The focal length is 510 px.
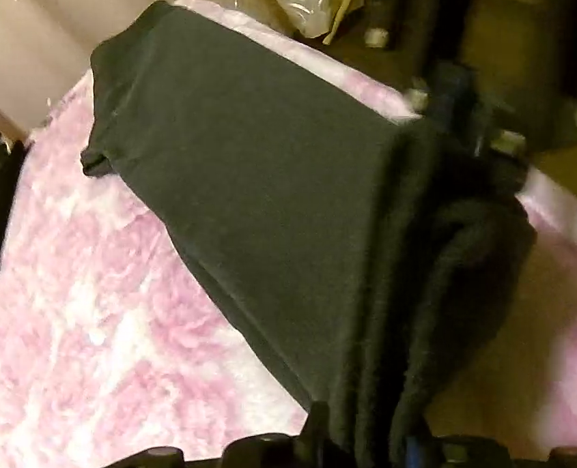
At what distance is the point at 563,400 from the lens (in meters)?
0.16

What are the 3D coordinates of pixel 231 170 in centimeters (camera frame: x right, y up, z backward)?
(-4.4, 4.8, -38.5)

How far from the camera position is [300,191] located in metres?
0.32

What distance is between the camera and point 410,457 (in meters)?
0.10

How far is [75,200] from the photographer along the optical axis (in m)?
0.57

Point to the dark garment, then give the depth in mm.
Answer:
(267, 185), 347 mm

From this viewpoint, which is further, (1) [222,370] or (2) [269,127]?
(2) [269,127]

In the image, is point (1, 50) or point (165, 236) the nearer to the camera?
point (165, 236)

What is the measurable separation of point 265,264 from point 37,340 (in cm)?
29.4

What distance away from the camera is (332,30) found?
1602 mm

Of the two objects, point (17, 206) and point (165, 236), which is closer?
point (165, 236)

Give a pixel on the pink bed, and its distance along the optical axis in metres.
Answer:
(56, 349), 0.422 metres

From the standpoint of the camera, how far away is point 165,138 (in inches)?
19.18

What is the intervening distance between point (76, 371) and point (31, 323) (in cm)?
14.4

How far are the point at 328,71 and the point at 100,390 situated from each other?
29.7 centimetres

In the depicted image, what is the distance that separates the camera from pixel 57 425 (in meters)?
0.36

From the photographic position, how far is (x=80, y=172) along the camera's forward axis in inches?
24.19

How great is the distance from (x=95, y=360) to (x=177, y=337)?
9.8 cm

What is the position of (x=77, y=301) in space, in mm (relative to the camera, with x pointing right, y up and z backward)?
(-198, -57, -442)
